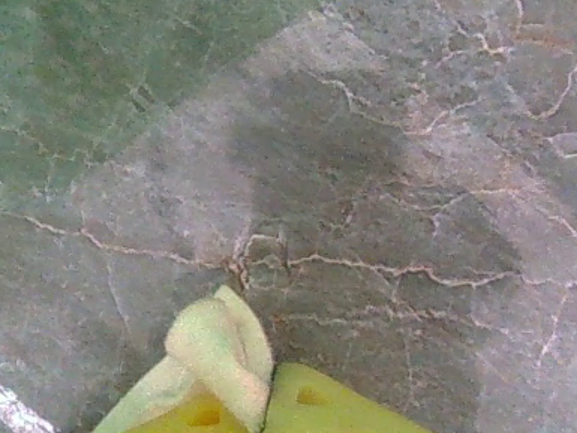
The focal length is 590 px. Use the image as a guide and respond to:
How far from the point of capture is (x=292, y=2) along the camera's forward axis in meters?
0.09

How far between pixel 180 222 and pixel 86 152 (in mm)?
19

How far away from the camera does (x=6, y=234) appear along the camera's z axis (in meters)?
0.10

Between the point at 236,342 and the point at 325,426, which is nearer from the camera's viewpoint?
the point at 325,426

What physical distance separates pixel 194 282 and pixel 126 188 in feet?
0.06

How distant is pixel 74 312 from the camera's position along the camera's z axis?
9.8 centimetres

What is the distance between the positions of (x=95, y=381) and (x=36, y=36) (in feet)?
0.19

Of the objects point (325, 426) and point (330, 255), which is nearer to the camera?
point (325, 426)

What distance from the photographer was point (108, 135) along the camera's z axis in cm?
9.4

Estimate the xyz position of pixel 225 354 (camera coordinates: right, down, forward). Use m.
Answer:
(-0.009, 0.020, 0.087)

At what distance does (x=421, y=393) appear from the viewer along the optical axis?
97mm

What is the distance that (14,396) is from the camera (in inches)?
3.95

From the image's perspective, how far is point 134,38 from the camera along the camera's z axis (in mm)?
91

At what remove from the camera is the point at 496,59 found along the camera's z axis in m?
0.09

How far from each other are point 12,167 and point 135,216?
2.2 cm

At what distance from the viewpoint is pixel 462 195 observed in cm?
9.3

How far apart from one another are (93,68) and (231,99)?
0.02 metres

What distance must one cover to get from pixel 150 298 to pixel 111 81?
0.118 feet

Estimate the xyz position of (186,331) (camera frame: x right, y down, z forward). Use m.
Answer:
(-0.016, 0.018, 0.091)

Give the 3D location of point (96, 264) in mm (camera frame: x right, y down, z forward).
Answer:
(-32, 8, 97)
